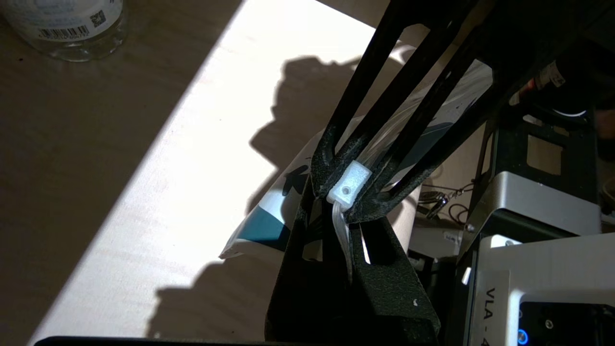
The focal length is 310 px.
Question: Given the bottle at pixel column 63, row 24 and the small white zip slider at pixel column 349, row 184, return the one closer to the camera.
Answer: The small white zip slider.

Question: Depth to pixel column 98, row 298, please. (in centimeters)
Answer: Around 17.7 centimeters.

Question: How far is pixel column 106, row 186 away from pixel column 542, row 284 in centimeters?
Answer: Around 36.0 centimeters.

